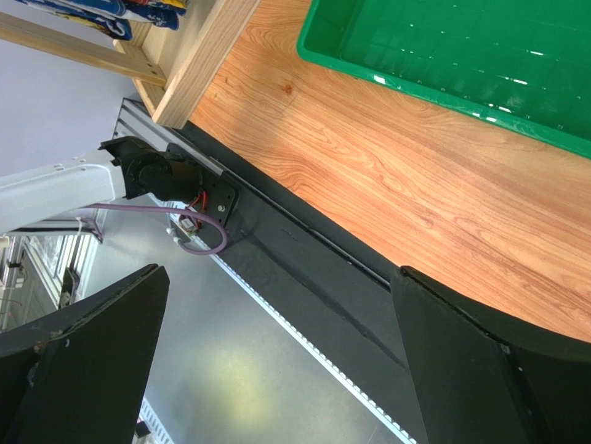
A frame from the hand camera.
**Question:** How far does the camera sit from the spot at [21, 118]? Reply in plain English.
**Answer:** 27.7 inches from the camera.

**Question:** does the table seen at [444, 194] exceed 34 inches in distance from the camera
**Answer:** Nope

**Question:** Quick one: how much further out is the spot at [124, 118] than the spot at [451, 315]? Reply in plain English.
**Answer:** by 28.4 inches

